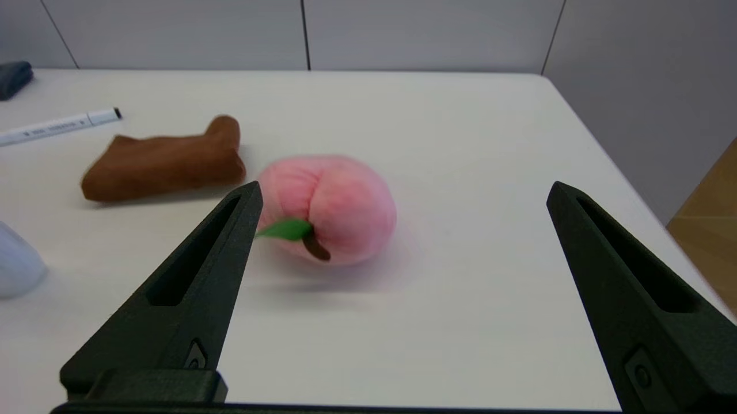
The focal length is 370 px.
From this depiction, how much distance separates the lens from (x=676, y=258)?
323 mm

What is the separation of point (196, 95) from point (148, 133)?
0.113 metres

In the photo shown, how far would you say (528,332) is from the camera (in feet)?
0.885

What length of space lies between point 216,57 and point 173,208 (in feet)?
1.197

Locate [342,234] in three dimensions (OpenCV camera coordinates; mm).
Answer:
(-19, 18, 260)

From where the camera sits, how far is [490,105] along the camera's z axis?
53.0cm

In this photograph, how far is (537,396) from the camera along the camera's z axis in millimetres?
236

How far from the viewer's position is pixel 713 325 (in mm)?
74

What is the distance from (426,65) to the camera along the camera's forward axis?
0.622 metres

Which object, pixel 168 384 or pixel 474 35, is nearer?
pixel 168 384

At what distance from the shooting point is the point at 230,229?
10.1 centimetres

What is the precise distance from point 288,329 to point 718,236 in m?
1.519

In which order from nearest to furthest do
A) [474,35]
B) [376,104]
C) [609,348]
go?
[609,348] → [376,104] → [474,35]

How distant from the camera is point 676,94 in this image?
0.657m

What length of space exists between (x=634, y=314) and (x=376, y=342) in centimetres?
20.3

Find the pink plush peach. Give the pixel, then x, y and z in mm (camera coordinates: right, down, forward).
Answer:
(328, 207), at (-28, -1, 257)

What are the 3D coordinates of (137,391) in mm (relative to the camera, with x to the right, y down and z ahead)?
(-38, 30, 60)

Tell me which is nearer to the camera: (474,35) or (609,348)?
(609,348)
